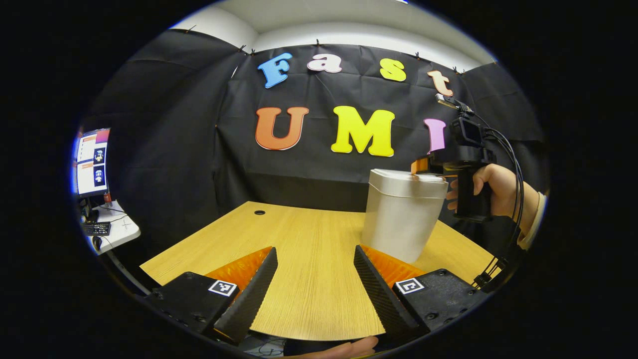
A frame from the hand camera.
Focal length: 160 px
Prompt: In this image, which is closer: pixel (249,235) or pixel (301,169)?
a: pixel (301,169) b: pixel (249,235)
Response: b

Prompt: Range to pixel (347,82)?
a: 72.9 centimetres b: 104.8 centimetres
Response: a

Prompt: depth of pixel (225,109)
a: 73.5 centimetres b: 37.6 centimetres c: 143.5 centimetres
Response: a

